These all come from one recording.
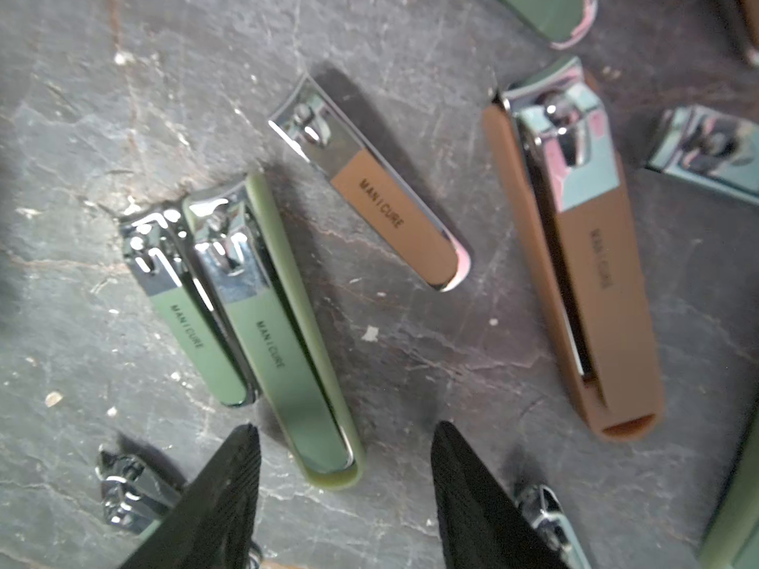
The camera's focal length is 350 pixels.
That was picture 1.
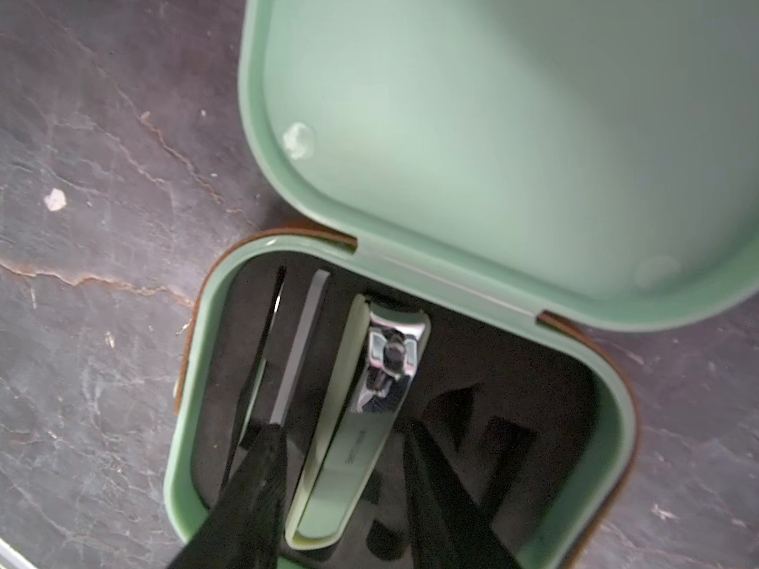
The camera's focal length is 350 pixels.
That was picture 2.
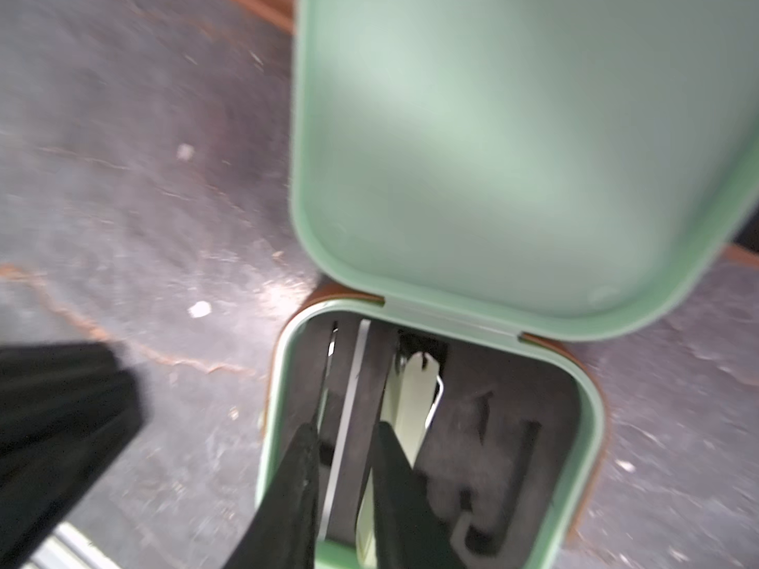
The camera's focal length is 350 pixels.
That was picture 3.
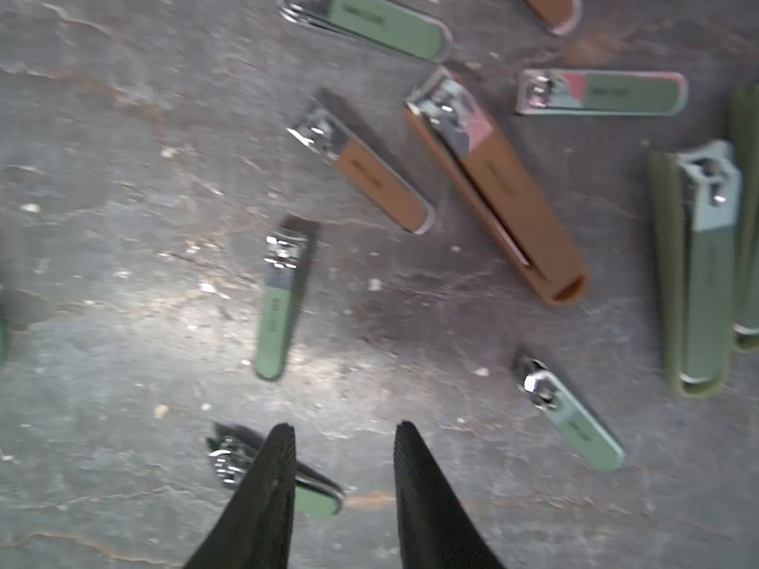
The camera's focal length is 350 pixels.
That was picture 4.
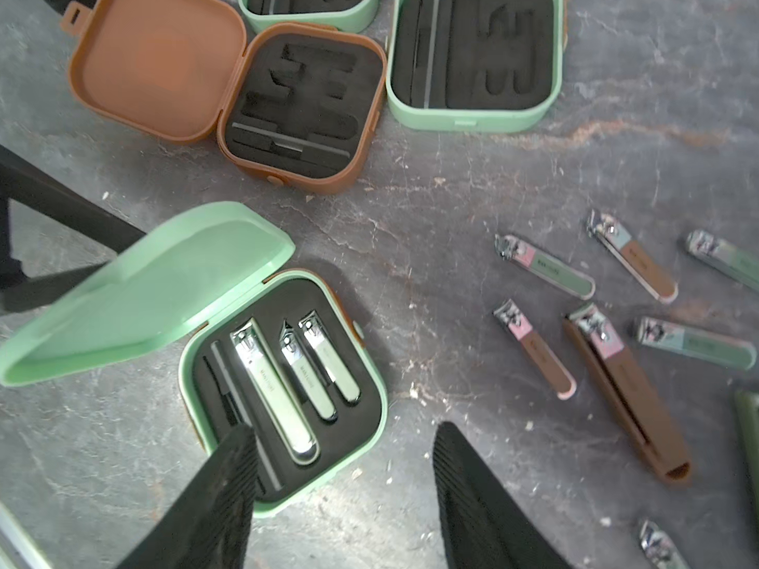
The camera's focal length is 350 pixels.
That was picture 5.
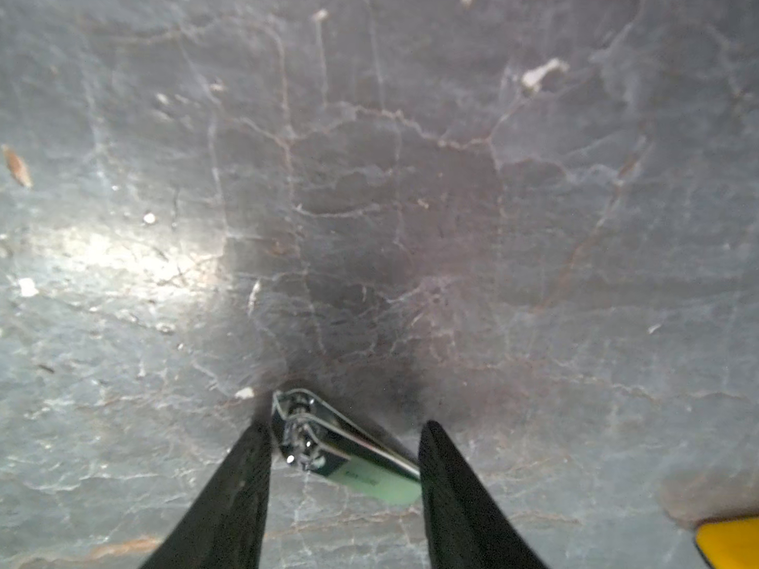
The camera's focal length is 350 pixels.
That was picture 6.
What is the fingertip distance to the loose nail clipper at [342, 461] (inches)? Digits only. 0.1
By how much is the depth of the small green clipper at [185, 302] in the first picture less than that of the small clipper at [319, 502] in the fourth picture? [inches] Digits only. 2.3
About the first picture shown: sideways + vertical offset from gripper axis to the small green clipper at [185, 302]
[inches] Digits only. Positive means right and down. (-1.7, -1.4)
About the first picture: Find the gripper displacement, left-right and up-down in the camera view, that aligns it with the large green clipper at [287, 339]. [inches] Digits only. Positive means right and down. (-0.6, -1.1)
